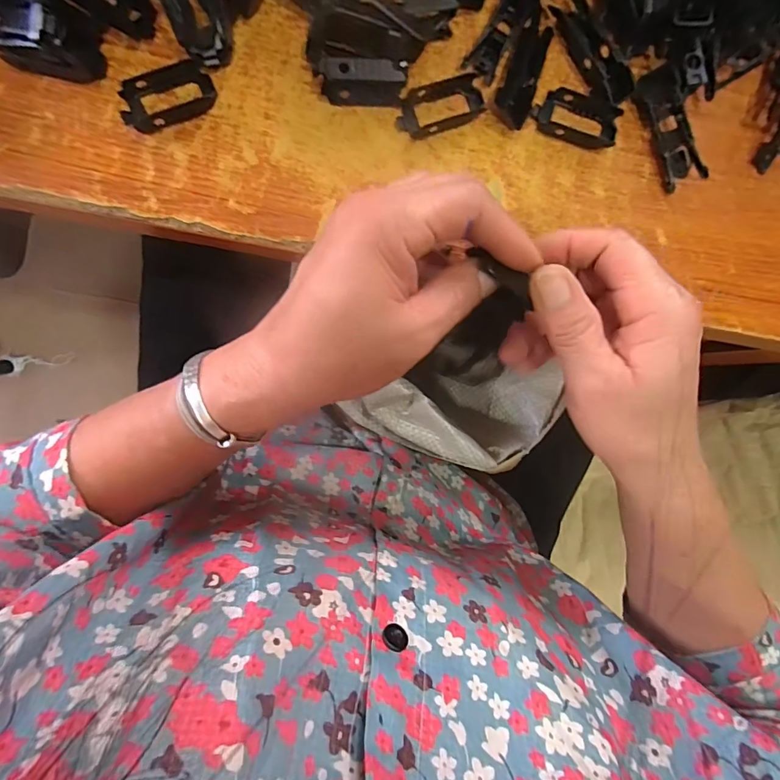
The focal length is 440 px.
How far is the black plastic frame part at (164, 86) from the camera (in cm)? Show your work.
Edge pixels: (120, 115), (213, 83)
True size: about 5.3 cm
Apparent size = sqrt((213 - 120)^2 + (115 - 83)^2) = 98 px
Depth = focal length * true size / apparent size = 440 * 5.3 / 98 = 23.8 cm
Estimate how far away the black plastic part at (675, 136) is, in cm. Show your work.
Edge pixels: (663, 63), (703, 178)
True size: about 7.3 cm
Apparent size = sqrt((703 - 663)^2 + (178 - 63)^2) = 122 px
Depth = focal length * true size / apparent size = 440 * 7.3 / 122 = 26.3 cm
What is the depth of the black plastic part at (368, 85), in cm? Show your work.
Edge pixels: (318, 75), (407, 77)
True size: about 4.8 cm
Apparent size = sqrt((407 - 318)^2 + (77 - 75)^2) = 89 px
Depth = focal length * true size / apparent size = 440 * 4.8 / 89 = 23.7 cm
